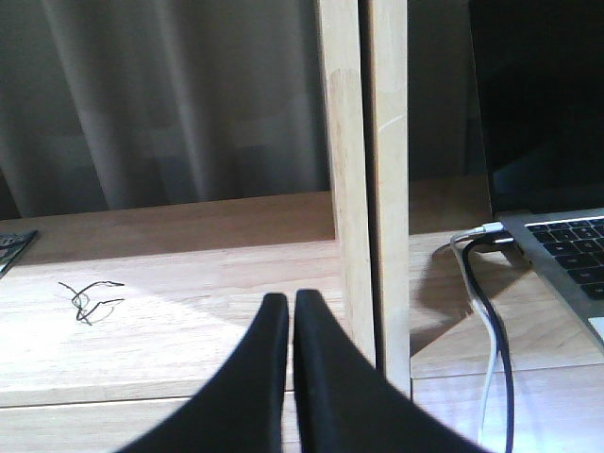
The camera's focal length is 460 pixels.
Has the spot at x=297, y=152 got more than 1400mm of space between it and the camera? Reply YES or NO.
NO

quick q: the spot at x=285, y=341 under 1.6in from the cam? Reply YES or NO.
NO

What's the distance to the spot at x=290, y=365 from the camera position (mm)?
Estimated at 230mm.

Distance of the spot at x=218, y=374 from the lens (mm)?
I'd say 80mm.

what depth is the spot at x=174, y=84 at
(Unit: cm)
61.7cm, roughly.

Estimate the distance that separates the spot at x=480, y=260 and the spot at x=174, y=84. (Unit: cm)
Around 43.3cm.

